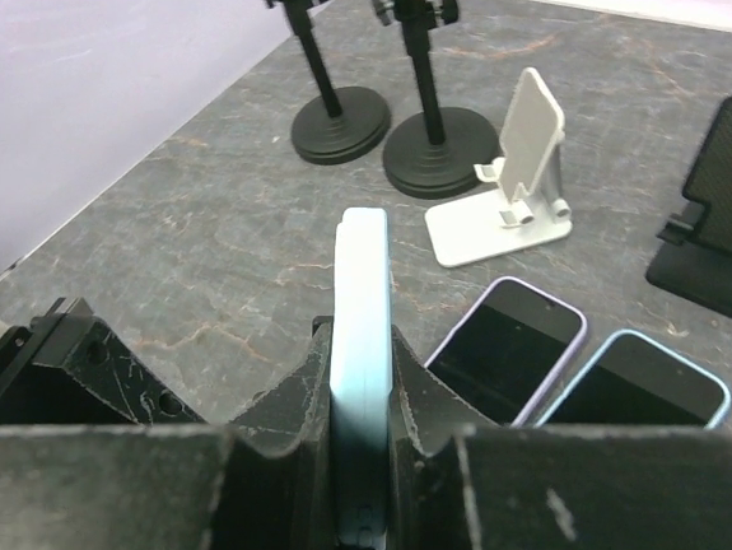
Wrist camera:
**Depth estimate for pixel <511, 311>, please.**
Its depth is about 36.1 centimeters.

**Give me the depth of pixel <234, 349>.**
Pixel <234, 349> sits about 42.0 centimeters away.

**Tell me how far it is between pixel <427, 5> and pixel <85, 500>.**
Just about 38.9 centimeters.

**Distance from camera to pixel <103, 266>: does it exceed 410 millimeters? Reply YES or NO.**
YES

